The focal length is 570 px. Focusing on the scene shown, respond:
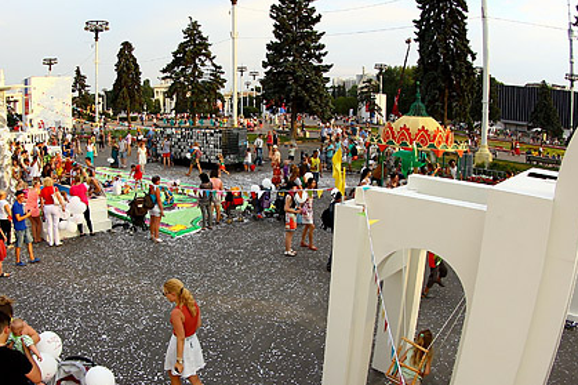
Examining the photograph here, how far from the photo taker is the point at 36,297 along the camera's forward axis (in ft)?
31.7

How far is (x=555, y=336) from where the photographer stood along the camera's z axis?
192 inches

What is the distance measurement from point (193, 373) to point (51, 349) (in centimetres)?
152

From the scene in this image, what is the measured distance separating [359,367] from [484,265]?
6.66ft

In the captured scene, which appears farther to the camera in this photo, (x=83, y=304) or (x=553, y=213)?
(x=83, y=304)

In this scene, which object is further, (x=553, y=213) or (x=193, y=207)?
(x=193, y=207)

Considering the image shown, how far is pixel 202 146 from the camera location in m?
25.0

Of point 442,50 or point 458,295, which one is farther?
point 442,50

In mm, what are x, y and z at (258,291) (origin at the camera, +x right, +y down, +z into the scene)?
(-569, 1812, 10310)

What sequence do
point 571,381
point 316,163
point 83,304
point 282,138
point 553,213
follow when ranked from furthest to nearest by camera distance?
point 282,138
point 316,163
point 83,304
point 571,381
point 553,213

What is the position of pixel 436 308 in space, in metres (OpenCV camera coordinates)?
(2.52, 2.02, 10.12)

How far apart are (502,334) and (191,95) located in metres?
49.0

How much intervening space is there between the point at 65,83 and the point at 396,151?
111 ft

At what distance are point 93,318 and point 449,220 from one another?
602cm

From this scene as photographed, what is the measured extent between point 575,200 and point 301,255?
8177 millimetres

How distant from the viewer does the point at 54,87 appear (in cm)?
4508

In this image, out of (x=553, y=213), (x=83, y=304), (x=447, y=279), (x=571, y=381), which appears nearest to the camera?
(x=553, y=213)

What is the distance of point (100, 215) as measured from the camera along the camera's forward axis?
14.2m

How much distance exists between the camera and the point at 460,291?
11.0 m

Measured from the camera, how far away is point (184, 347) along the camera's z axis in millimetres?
5881

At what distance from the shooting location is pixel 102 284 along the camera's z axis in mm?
10389

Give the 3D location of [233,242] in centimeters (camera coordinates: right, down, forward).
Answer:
(-134, 119, 1348)

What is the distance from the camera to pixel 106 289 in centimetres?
1019
